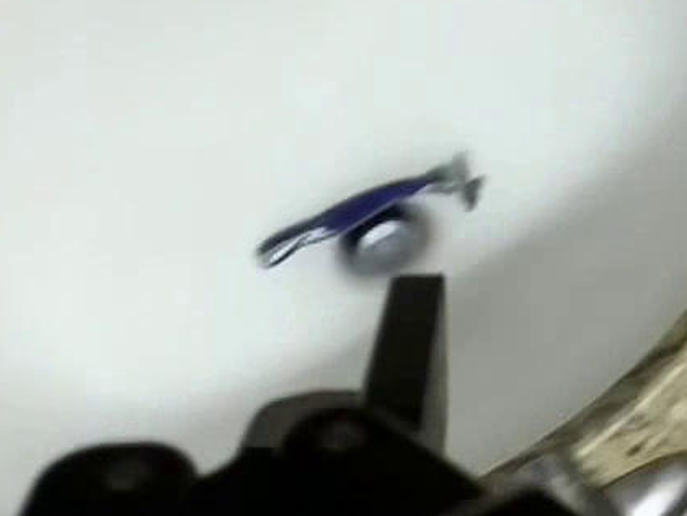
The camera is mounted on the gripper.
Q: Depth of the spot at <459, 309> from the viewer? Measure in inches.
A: ~22.3 inches.
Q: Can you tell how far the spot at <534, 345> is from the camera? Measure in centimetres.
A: ~57.8 centimetres.
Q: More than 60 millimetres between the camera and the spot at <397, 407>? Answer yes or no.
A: Yes.
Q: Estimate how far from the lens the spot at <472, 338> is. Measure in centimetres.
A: ~57.3 centimetres.
